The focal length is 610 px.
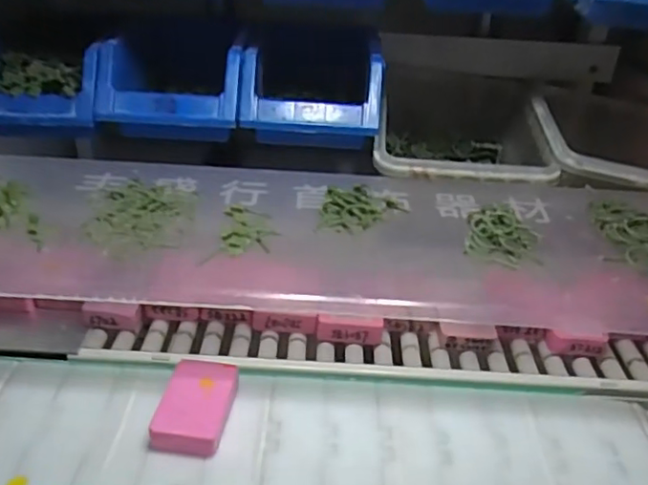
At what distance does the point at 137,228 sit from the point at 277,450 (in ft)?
0.603

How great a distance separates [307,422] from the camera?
0.420m

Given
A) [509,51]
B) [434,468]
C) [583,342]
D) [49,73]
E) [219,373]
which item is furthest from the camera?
[509,51]

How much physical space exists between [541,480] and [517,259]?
14.7 cm

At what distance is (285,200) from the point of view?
1.599 feet

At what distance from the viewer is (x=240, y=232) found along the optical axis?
1.416ft

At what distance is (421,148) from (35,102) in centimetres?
39.4

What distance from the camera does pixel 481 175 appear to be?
52.1 centimetres

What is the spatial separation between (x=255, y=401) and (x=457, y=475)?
0.145 m

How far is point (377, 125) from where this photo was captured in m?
0.528

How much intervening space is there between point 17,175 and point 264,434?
29.3 centimetres

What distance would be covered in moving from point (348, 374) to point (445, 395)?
7.5 centimetres

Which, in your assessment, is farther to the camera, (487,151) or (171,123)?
(487,151)

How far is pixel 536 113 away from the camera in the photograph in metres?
0.588

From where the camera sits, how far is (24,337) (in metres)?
0.489

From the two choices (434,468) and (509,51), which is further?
(509,51)

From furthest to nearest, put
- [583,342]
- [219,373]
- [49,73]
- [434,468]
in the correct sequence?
[49,73]
[583,342]
[219,373]
[434,468]

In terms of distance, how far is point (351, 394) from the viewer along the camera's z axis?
445 mm

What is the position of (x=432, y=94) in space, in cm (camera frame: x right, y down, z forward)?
(11.9, -16.3, 66.8)

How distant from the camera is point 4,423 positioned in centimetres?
40.3

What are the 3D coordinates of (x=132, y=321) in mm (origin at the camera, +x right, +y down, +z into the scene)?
(-154, 63, 488)

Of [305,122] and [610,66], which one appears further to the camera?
[610,66]

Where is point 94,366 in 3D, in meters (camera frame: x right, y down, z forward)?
(-0.174, 0.094, 0.460)
